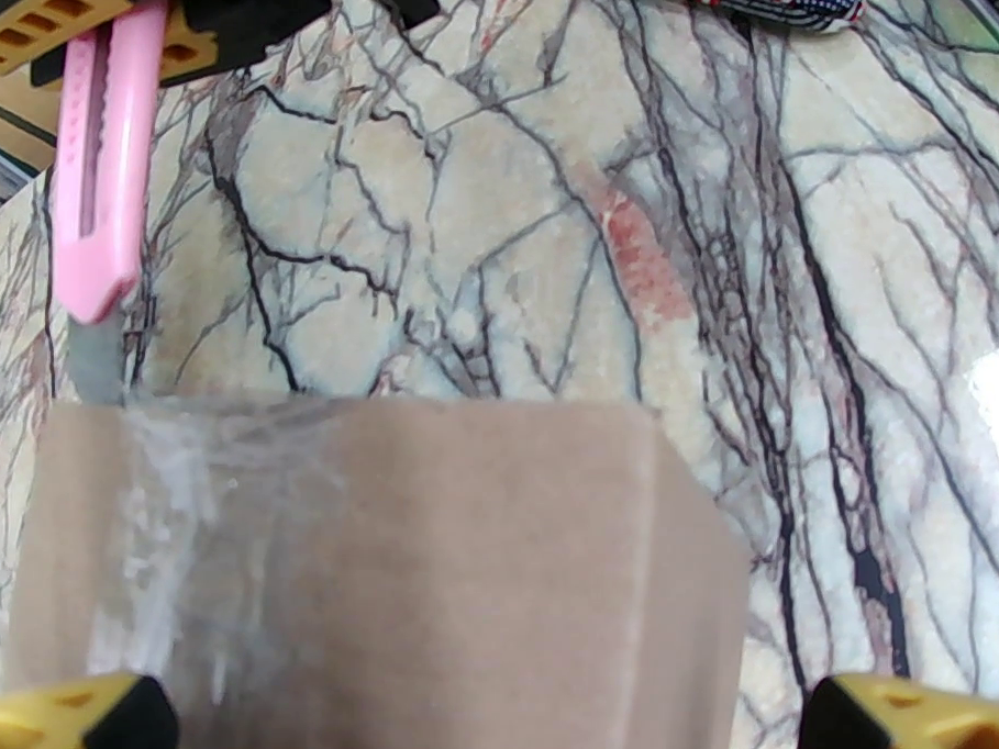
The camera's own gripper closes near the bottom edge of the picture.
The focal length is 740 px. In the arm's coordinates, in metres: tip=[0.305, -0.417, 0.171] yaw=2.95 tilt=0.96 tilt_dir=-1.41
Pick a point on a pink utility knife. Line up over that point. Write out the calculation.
Pink utility knife: at (102, 176)
Where the gripper would land: (449, 702)
Offset right in the picture ≈ -0.064 m
Offset up in the picture ≈ 0.093 m
Picture right, in the arm's axes = (cos(yaw), sin(yaw)) = (cos(2.95), sin(2.95)) = (-0.982, 0.190)
Picture up, in the arm's axes = (-sin(yaw), cos(yaw)) = (-0.190, -0.982)
Move = offset right * picture right + offset up * picture up = -0.064 * (-0.982, 0.190) + 0.093 * (-0.190, -0.982) = (0.045, -0.103) m
New position = tip + move = (0.305, -0.417) + (0.045, -0.103) = (0.350, -0.520) m
Distance to move = sqrt(0.045^2 + (-0.103)^2) = 0.112 m
Lined up before the move (within 0.02 m)? 0.112 >= 0.02, so no
